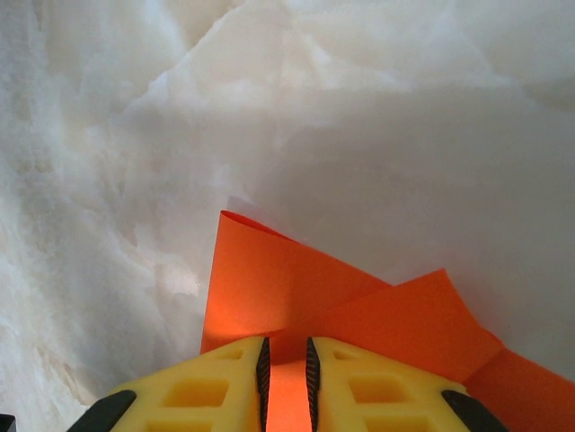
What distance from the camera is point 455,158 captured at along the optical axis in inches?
2.64

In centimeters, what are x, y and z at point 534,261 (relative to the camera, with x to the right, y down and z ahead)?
(4.4, 0.7, 6.3)

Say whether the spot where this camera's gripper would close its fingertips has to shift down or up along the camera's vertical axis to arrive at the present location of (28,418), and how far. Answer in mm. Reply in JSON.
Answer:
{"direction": "down", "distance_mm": 109}

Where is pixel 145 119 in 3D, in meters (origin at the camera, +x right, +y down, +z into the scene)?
(-0.048, -0.034, 0.119)

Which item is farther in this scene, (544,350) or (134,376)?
(134,376)

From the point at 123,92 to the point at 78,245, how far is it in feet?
0.261

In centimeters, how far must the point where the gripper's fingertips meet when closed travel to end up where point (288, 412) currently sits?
2.1

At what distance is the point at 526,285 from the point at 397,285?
0.024 m

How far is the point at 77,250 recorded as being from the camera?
16.4 centimetres

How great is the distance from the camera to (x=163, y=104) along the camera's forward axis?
0.112 meters

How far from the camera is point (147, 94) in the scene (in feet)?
0.379

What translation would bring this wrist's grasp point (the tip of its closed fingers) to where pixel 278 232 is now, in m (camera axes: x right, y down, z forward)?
(-0.003, -0.032, 0.001)

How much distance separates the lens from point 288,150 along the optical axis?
8.8 cm

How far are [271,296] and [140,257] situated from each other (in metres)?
0.065

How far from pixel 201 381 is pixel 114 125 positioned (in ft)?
0.331

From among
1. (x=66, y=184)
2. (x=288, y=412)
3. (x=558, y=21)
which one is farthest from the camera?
(x=66, y=184)

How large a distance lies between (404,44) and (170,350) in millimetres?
126

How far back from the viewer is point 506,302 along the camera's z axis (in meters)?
0.066

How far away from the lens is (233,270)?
4.09 inches

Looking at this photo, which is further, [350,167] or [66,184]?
[66,184]

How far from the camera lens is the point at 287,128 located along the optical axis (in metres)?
0.087

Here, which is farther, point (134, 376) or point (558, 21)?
point (134, 376)

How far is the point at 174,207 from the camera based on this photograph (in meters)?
0.117

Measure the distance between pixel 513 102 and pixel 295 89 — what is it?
4.5 centimetres

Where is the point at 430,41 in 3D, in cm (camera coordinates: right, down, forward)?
(2.7, -3.3, 6.6)

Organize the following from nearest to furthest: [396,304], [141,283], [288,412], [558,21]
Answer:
[558,21], [396,304], [288,412], [141,283]

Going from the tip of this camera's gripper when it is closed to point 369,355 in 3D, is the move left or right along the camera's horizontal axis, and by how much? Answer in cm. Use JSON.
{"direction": "right", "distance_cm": 1.7}
